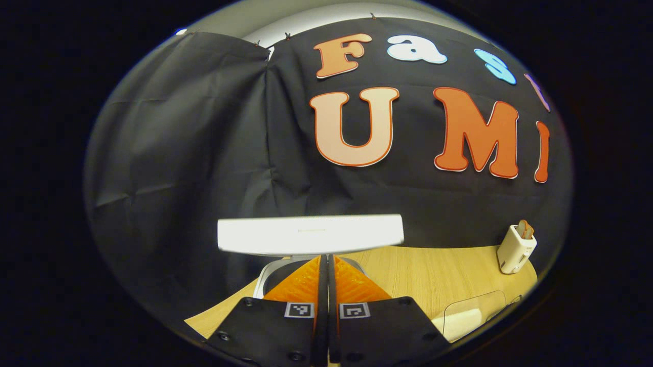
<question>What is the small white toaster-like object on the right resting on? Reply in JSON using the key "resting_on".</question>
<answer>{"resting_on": "wooden table"}</answer>
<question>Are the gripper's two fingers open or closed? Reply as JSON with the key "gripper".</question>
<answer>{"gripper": "closed"}</answer>
<question>At what distance from the camera does the spot at pixel column 270, row 279 appear? Use meters.</question>
<answer>0.281</answer>
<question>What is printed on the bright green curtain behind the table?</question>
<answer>The curtain is black, not green.</answer>
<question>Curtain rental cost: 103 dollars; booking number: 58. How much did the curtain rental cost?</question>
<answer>103 dollars</answer>
